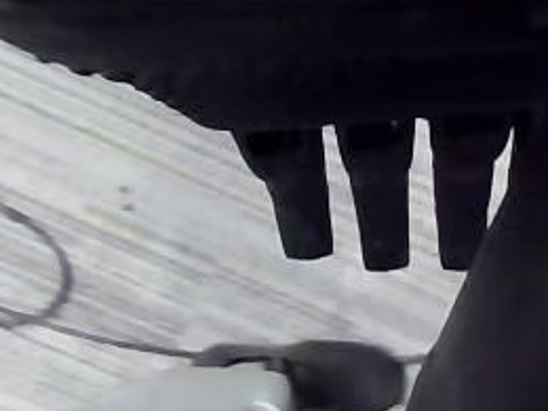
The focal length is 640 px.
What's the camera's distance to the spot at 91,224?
65.0 cm
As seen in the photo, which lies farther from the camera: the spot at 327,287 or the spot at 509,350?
the spot at 327,287
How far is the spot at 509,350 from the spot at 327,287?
56.7 cm
